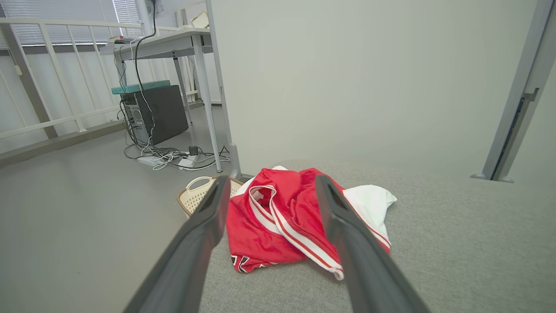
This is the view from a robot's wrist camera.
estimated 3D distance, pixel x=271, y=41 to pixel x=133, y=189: 105.7 centimetres
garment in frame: True
